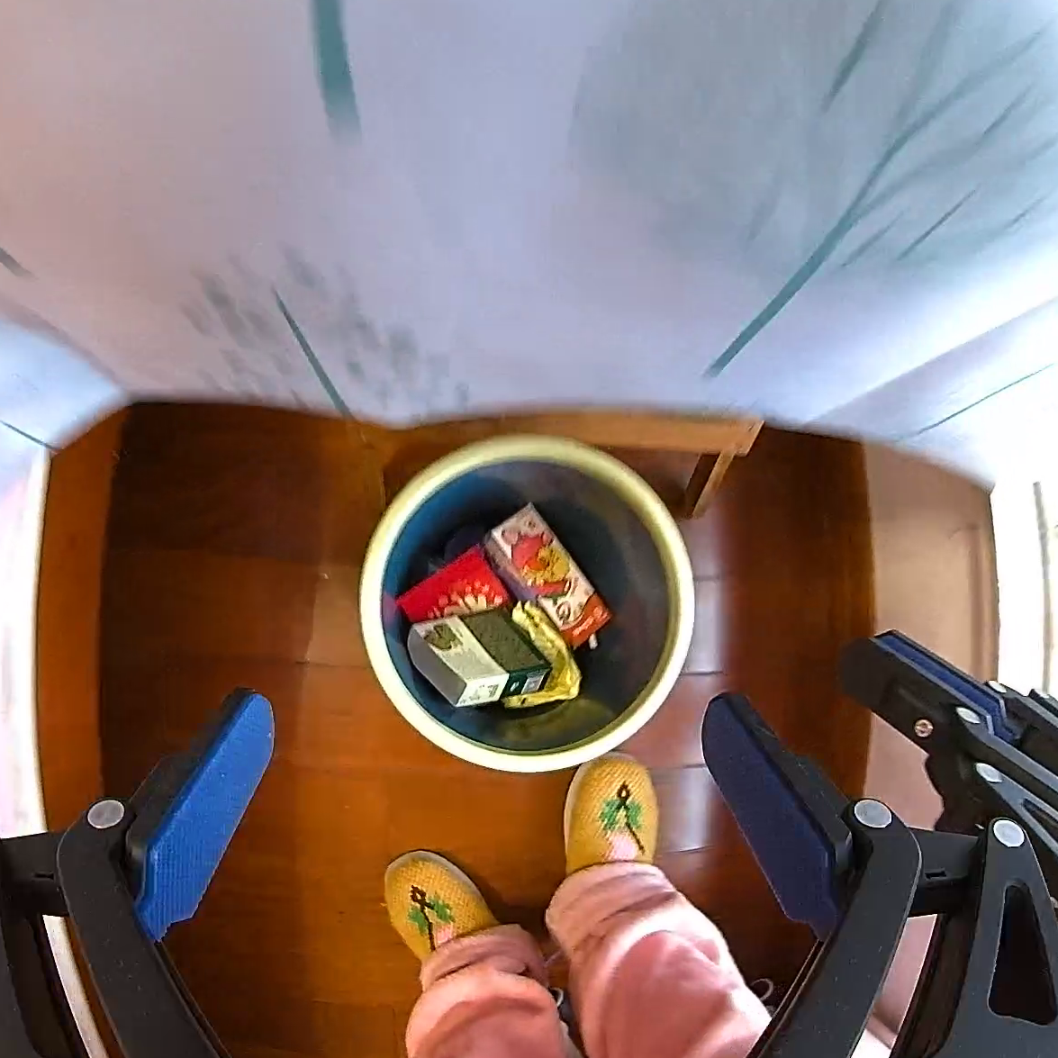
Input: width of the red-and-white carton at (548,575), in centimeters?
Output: 6 centimeters
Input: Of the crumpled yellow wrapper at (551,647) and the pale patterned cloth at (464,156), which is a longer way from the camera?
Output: the crumpled yellow wrapper
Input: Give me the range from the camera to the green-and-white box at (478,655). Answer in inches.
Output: 17 inches
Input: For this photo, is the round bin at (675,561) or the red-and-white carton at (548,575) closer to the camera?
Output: the round bin
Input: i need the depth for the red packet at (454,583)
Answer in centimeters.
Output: 45 centimeters
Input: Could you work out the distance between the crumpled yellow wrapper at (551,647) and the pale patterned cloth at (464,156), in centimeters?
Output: 43 centimeters
